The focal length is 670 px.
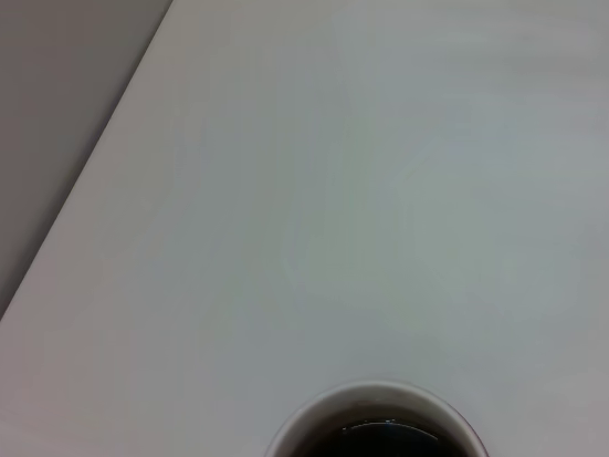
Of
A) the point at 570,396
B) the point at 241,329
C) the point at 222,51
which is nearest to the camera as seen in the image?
the point at 570,396

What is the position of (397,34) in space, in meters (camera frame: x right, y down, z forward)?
(0.063, -0.132, 0.465)

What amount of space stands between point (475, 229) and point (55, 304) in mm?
243

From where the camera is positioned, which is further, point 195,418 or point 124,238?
point 124,238

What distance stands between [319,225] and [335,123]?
0.08m

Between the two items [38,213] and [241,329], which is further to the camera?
[38,213]

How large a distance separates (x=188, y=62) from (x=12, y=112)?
141 millimetres

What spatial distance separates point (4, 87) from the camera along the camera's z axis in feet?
1.24

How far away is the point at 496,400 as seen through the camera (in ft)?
1.05

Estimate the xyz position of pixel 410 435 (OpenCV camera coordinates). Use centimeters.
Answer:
(4.4, 8.7, 28.2)

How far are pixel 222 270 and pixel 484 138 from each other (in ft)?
0.57

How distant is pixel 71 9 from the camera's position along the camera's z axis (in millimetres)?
420

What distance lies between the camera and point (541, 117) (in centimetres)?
40.6

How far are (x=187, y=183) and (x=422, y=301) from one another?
168 millimetres

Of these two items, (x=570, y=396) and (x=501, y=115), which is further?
(x=501, y=115)

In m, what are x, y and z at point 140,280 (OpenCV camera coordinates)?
(-0.095, 0.030, 0.391)

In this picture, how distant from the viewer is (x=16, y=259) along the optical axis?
1.339 feet

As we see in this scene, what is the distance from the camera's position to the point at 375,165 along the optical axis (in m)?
0.41

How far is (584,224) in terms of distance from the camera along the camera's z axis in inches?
14.25

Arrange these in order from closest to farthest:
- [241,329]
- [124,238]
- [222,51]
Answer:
[241,329] → [124,238] → [222,51]

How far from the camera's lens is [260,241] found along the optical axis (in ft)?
1.28

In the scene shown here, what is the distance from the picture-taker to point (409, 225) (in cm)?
38.0
